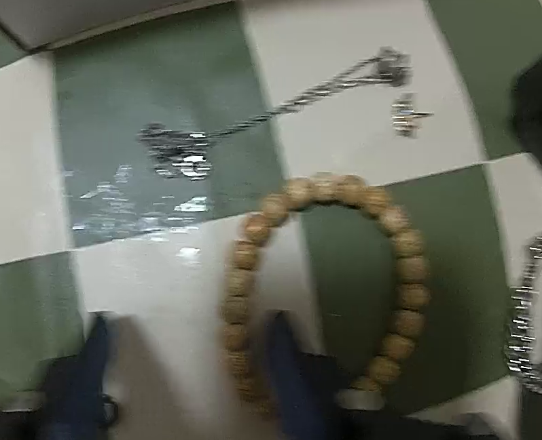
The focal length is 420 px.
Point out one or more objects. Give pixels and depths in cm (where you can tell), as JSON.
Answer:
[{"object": "small stud", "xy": [409, 115], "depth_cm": 14.1}, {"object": "wooden bead bracelet", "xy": [327, 281]}, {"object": "thick silver chain bracelet", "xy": [541, 308]}]

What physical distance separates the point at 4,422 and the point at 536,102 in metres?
0.18

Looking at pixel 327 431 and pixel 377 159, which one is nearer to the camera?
pixel 327 431

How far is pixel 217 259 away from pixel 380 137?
6.9cm

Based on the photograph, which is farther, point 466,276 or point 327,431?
point 466,276

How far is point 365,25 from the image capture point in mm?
144

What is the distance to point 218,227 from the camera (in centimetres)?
13.3

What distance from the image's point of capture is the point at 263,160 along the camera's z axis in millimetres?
136

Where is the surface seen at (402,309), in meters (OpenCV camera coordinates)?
(0.044, 0.029, 0.132)

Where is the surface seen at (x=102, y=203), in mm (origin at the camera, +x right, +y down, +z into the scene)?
(-56, -6, 131)

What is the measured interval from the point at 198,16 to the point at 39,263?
108 millimetres

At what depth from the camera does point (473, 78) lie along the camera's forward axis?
14.5 cm

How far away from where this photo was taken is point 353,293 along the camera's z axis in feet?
0.44

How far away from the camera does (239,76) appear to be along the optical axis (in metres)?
0.14

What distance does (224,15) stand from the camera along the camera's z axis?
14.1cm

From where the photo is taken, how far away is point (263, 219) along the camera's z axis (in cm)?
13.0
